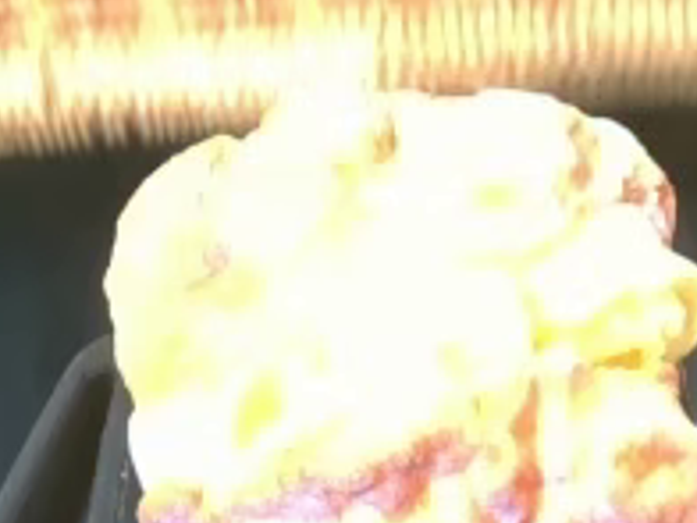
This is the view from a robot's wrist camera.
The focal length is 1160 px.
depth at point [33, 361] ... 26cm
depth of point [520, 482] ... 9cm
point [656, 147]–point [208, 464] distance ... 19cm
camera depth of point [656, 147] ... 25cm
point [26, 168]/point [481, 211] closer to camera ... Point [481, 211]
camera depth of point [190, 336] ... 9cm
